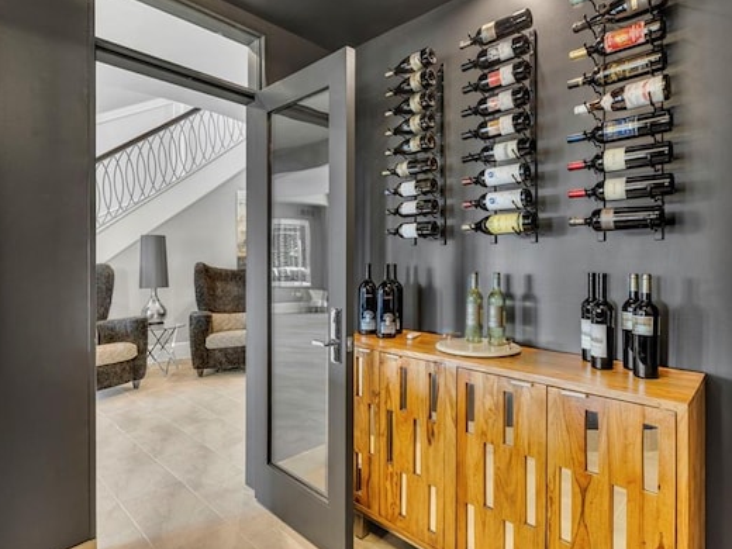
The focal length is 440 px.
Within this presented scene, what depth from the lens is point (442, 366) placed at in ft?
5.94

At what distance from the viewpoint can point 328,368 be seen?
2.01 metres

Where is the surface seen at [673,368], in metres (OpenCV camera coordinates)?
(1.16, 0.35, 1.57)

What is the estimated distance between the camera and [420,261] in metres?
2.54

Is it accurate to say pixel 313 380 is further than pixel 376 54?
No

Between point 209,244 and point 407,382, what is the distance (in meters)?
5.00

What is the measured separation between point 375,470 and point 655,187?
1.72 metres

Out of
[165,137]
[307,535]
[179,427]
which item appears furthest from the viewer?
[165,137]

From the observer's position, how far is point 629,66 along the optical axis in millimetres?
1617

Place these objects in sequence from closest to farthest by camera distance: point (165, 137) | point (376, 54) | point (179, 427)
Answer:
point (376, 54) < point (179, 427) < point (165, 137)

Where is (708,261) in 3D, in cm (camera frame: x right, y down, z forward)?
(125, -5, 150)

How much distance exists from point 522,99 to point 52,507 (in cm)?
268

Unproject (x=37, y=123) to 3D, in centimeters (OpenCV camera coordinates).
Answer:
(-132, -61, 187)

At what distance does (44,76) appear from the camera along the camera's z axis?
74.2 inches

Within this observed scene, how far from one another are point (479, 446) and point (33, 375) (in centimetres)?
180

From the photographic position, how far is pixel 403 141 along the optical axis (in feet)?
8.58

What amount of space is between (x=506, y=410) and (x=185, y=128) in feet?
19.9

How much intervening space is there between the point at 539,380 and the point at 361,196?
1.77m

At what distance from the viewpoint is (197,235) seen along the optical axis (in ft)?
20.2

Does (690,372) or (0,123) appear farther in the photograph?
(0,123)

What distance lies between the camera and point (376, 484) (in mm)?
2080

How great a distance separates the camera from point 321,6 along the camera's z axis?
250 cm

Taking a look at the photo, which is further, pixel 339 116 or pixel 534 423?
pixel 339 116
